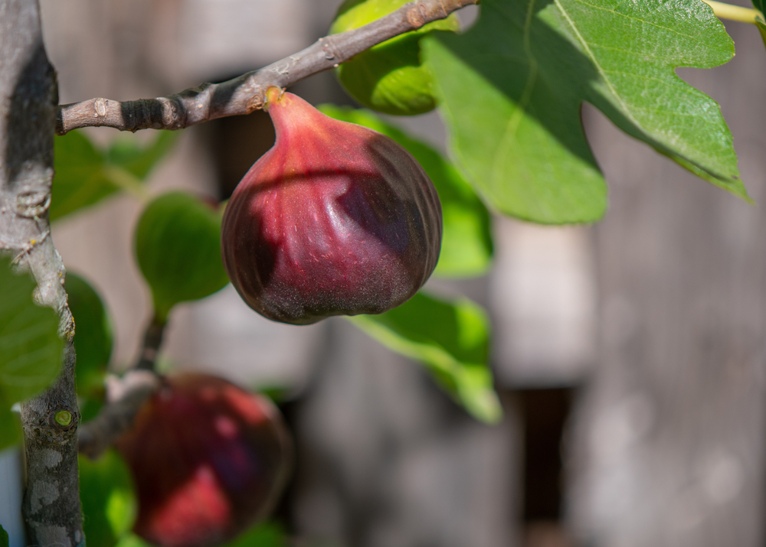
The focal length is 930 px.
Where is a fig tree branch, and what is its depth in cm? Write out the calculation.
Position in the image: (125, 396)
Opposite edges: (90, 457), (166, 323)
Span in the image = √((166 − 90)² + (457 − 323)²) = 154 px
True span ≈ 4.0 cm
Distance = focal length × true span / span in the image = 930 × 4.0 / 154 = 24.2 cm
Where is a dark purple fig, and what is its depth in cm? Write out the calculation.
Position in the image: (329, 220)
Opposite edges: (230, 200), (440, 245)
Span in the image = √((440 − 230)² + (245 − 200)²) = 215 px
True span ≈ 4.2 cm
Distance = focal length × true span / span in the image = 930 × 4.2 / 215 = 18.2 cm
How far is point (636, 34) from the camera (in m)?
0.181
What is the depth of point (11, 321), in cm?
14.6
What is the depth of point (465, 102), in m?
0.195
